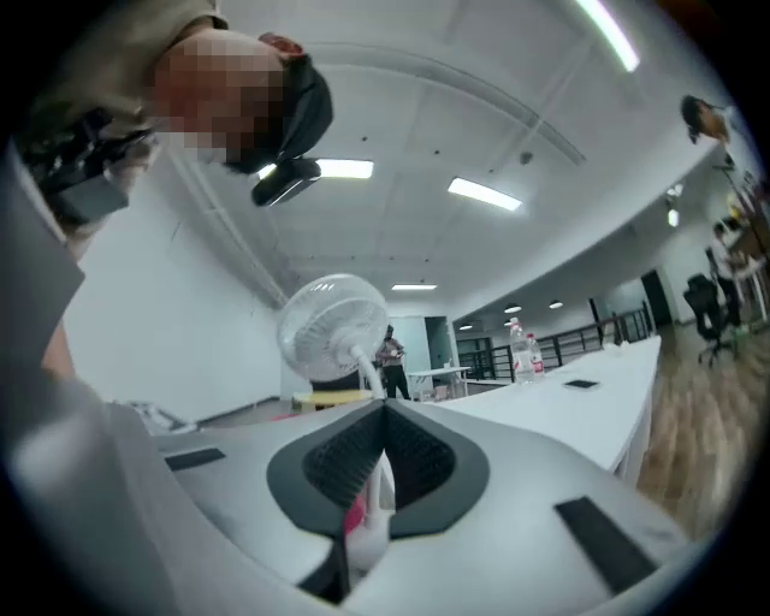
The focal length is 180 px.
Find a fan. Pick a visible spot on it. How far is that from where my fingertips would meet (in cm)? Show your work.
Where the fingertips would meet: pixel (372, 389), depth ≈ 10.7 cm
Fan: pixel (332, 321), depth ≈ 19.5 cm
Forward = object depth - fingertip depth = 19.5 - 10.7 = 8.8 cm
Right of the fingertips ≈ -4.9 cm
Down from the fingertips ≈ -3.4 cm
Straight-line distance = √(forward² + right² + down²) = √(8.8² + (-4.9)² + (-3.4)²) = 10.6 cm
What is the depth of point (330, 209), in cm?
298.8
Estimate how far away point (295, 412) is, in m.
3.151
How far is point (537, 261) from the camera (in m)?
2.735
